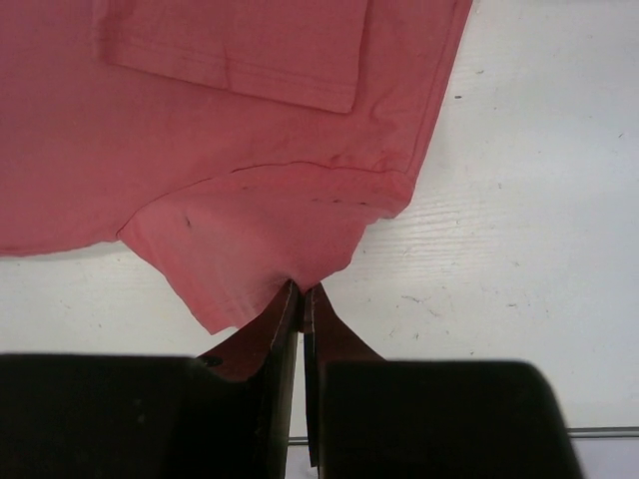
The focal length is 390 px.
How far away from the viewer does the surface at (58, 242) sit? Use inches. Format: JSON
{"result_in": 13}
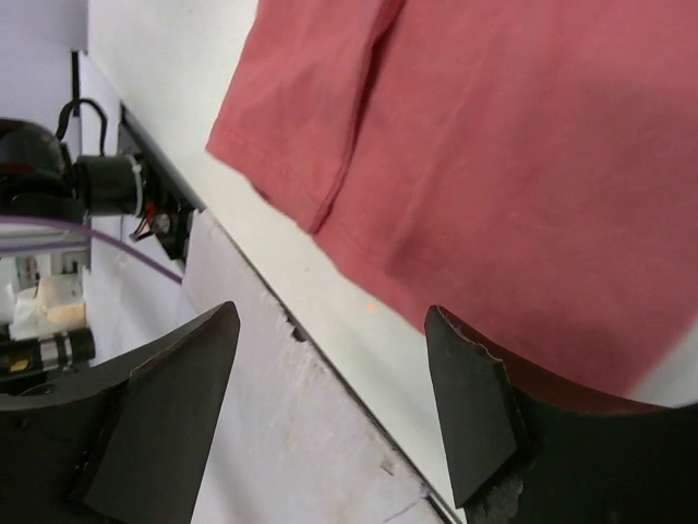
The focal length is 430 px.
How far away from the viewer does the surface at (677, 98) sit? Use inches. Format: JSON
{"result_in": 5}
